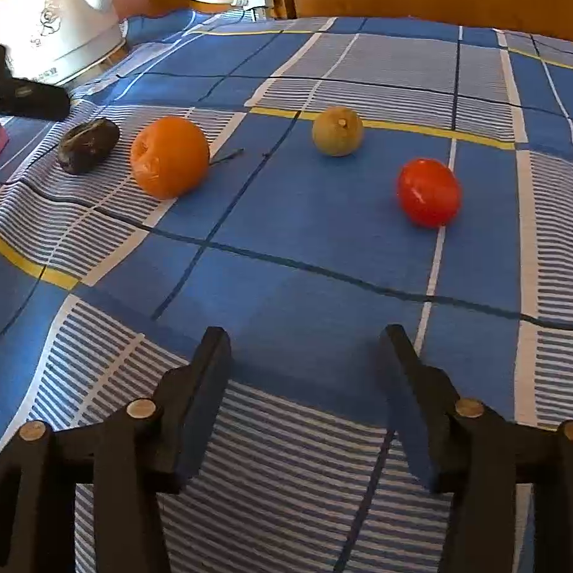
How wide do my fingers need to spread to hold the tan-green fruit at (337, 129)? No need to be exact. Answer in a sentence. To fit around the tan-green fruit at (337, 129), the fingers should spread 26 mm.
depth from camera for the tan-green fruit at (337, 129)
No need to be exact. Answer in a sentence. The camera sees the tan-green fruit at (337, 129) at a depth of 183 mm.
Out of the red tomato at (430, 194) and the dark fruit at (86, 146), which is closer in? Answer in a sentence. In the comparison between the red tomato at (430, 194) and the dark fruit at (86, 146), the closer to the camera is the red tomato.
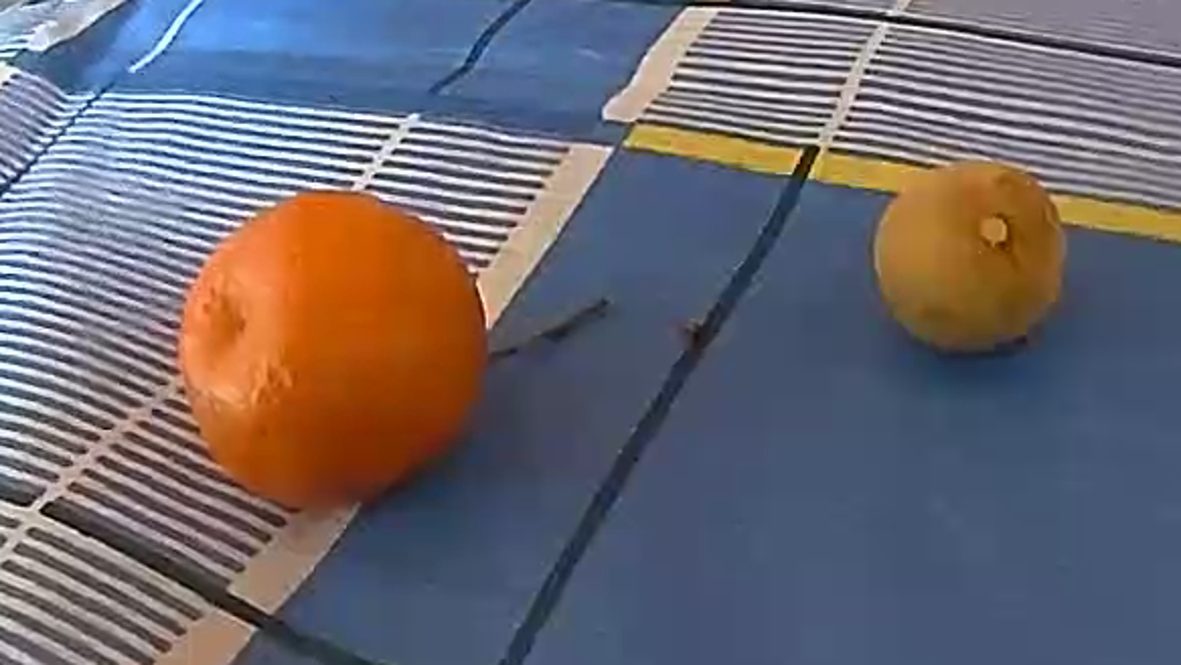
How wide do my fingers need to spread to hold the small tan fruit at (965, 254)? No need to be exact. Answer in a sentence. To fit around the small tan fruit at (965, 254), the fingers should spread 25 mm.
depth from camera for the brownish round fruit at (335, 327)
No need to be exact. Answer in a sentence. The camera sees the brownish round fruit at (335, 327) at a depth of 143 mm.
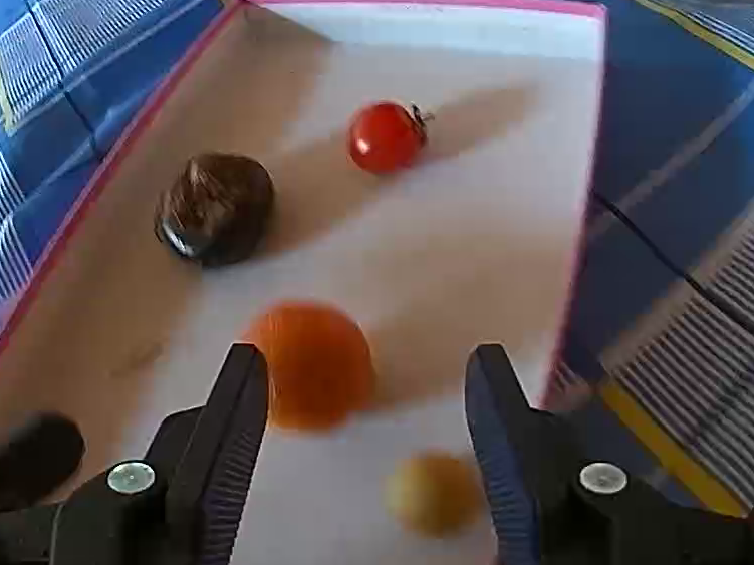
How wide do my fingers need to spread to hold the red cherry tomato at (387, 135)? No need to be exact. Answer in a sentence. To fit around the red cherry tomato at (387, 135), the fingers should spread 30 mm.
depth from camera for the red cherry tomato at (387, 135)
No need to be exact. Answer in a sentence. The camera sees the red cherry tomato at (387, 135) at a depth of 231 mm.
